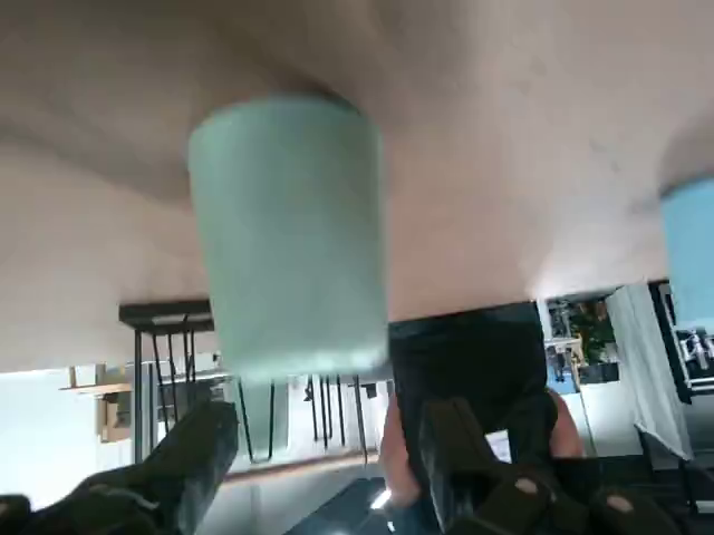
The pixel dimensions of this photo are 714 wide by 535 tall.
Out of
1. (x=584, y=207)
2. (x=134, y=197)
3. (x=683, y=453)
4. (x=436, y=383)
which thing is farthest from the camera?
(x=683, y=453)

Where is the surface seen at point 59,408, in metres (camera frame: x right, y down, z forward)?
(-1.993, 0.905, 2.834)

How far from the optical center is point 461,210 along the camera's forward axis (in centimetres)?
25.2

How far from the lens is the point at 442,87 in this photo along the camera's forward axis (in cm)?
13.7

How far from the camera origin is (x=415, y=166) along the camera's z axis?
7.45 inches

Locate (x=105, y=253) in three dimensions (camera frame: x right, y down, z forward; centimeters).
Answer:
(-14.5, -1.1, 24.4)

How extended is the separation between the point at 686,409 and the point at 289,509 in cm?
339.2

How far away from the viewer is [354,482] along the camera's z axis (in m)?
3.604

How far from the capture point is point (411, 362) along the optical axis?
0.970 meters

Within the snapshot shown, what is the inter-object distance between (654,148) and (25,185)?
270 mm

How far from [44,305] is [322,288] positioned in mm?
326

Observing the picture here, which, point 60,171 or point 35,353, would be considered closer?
point 60,171

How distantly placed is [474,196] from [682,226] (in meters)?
0.137

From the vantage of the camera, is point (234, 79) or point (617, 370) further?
point (617, 370)

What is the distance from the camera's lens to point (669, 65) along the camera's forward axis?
14.1 centimetres

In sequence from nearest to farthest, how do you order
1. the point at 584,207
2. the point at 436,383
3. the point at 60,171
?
the point at 60,171
the point at 584,207
the point at 436,383

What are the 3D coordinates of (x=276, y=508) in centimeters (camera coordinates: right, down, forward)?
(-71.8, 201.8, 365.0)

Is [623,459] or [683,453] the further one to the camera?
[623,459]

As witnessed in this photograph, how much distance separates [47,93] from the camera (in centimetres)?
11.7

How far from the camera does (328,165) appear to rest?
13.5 centimetres

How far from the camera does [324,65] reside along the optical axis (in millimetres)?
121

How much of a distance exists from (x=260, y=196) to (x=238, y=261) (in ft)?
0.069

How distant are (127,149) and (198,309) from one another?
0.272m
